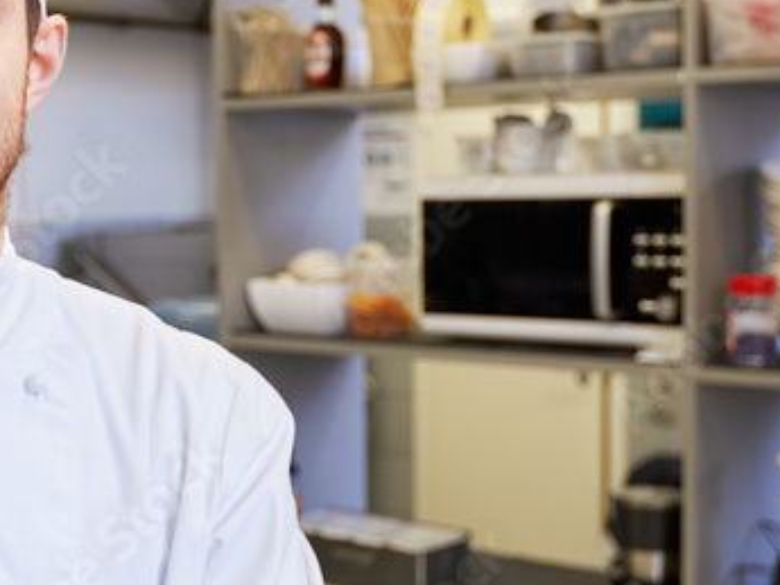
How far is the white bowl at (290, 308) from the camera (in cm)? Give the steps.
Edges: (246, 300), (346, 306)
Actual span ≈ 17.6 cm
Span in the image = √((346 - 246)² + (306 - 300)²) = 100 px
Focal length ≈ 1530 px
Depth = focal length · actual span / span in the image = 1530 · 17.6 / 100 = 269.3 cm
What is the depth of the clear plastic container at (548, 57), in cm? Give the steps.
Edges: (510, 56), (598, 53)
Actual span ≈ 13.3 cm
Span in the image = √((598 - 510)² + (56 - 53)²) = 88 px
Depth = focal length · actual span / span in the image = 1530 · 13.3 / 88 = 231.2 cm
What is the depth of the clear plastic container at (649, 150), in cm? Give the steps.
Edges: (604, 140), (685, 140)
Actual span ≈ 12.3 cm
Span in the image = 685 - 604 = 81 px
Depth = focal length · actual span / span in the image = 1530 · 12.3 / 81 = 232.3 cm
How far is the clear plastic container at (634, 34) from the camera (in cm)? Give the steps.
Edges: (599, 34), (682, 34)
Actual span ≈ 12.2 cm
Span in the image = 682 - 599 = 83 px
Depth = focal length · actual span / span in the image = 1530 · 12.2 / 83 = 224.9 cm
